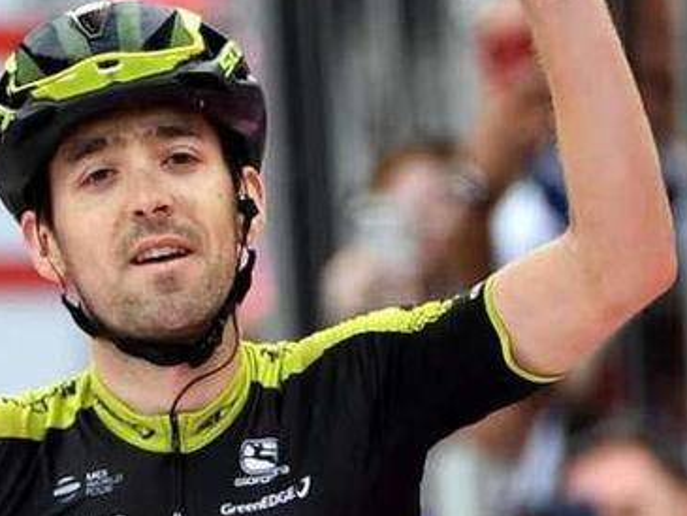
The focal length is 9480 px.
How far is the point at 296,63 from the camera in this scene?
2847 centimetres

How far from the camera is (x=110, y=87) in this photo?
1062 cm

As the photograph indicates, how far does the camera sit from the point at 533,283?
10592mm

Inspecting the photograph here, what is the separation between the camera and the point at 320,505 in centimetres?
1064

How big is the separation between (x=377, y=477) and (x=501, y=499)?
36.9ft

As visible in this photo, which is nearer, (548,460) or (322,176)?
(548,460)

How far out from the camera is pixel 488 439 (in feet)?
71.5

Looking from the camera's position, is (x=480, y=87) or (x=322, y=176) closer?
(x=480, y=87)

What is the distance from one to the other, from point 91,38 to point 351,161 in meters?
16.6

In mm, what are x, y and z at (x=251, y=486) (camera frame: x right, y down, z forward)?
(-104, 258, 10689)

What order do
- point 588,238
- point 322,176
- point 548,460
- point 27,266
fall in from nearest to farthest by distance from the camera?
point 588,238, point 27,266, point 548,460, point 322,176

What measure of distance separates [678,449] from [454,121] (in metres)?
4.71

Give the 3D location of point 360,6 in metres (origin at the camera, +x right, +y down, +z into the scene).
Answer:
(0.05, -0.73, 27.67)

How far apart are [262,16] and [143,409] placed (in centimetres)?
1776

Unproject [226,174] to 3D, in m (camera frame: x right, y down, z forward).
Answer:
(-0.13, -0.09, 10.71)

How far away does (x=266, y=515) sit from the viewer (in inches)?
419

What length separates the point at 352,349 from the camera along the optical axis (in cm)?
1089

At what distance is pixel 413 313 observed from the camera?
430 inches

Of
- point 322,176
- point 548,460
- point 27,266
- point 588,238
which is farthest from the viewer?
point 322,176

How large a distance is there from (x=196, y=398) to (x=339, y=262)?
1302 cm

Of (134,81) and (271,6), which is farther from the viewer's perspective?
(271,6)

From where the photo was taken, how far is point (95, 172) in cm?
1068

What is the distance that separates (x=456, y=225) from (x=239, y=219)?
11.3 meters
